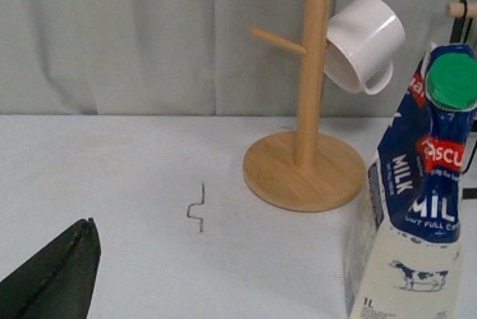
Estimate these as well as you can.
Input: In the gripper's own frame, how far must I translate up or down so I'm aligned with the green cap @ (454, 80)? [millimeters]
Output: 53 millimeters down
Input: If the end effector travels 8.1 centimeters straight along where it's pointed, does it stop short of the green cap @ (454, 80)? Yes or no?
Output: Yes
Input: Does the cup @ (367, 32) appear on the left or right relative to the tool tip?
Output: Right
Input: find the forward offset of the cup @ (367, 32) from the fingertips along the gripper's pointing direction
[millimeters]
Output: About 356 millimeters
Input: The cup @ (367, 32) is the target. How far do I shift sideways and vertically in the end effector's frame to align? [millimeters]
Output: 95 millimeters right / 94 millimeters down
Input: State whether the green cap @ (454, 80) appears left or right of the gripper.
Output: Right
